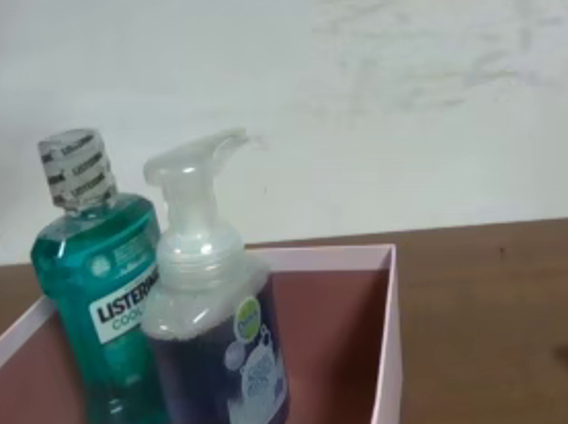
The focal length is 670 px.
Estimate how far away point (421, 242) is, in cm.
60.6
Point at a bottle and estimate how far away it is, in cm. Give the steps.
Pixel: (210, 310)
Edges: (143, 319), (271, 297)
Size in the image = sqrt((271 - 143)^2 + (319 - 297)^2) = 130 px
Physical size ≈ 6.6 cm
Distance from the camera = focal length * physical size / size in the image = 670 * 6.6 / 130 = 34.0 cm
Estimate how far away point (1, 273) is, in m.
0.66
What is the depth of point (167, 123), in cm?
59.8
